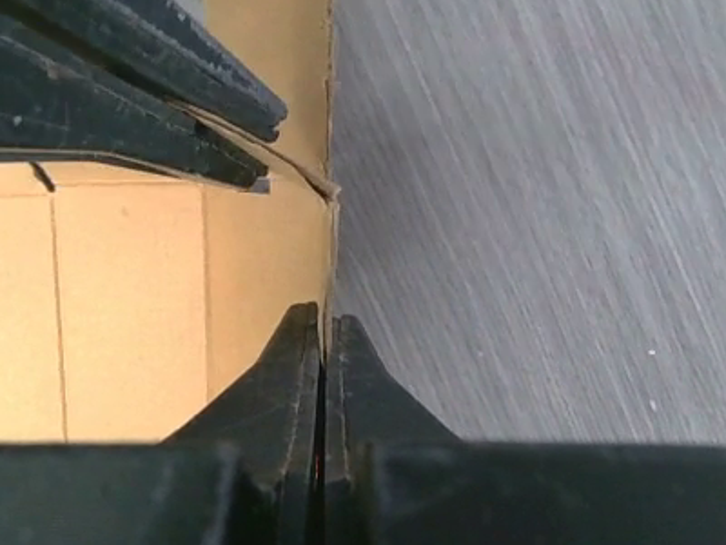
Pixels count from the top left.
farther of point (480, 247) and point (220, 71) = Point (480, 247).
point (155, 484) depth (from camera) = 3.4cm.
how much farther point (178, 315) is than point (338, 444) = 18.5cm.
